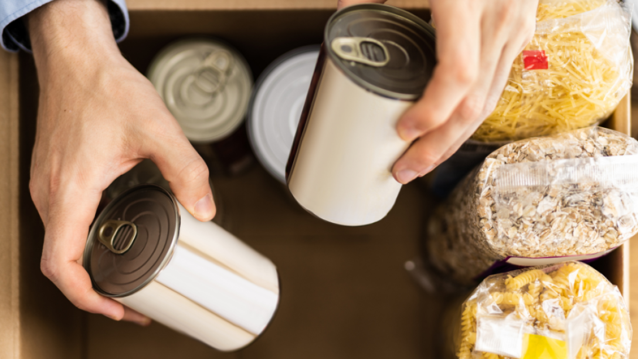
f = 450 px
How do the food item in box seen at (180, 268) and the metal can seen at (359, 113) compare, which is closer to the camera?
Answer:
the metal can
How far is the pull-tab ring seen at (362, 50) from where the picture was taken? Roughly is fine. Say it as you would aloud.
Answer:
two hundred forty-five millimetres
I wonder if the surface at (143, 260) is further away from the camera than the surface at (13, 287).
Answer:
nope
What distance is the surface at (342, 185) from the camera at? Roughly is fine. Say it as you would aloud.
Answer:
two hundred seventy-eight millimetres
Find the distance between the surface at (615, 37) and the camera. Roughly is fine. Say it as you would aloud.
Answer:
three hundred twenty-three millimetres
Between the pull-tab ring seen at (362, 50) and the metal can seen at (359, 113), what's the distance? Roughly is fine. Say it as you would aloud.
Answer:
thirty-five millimetres
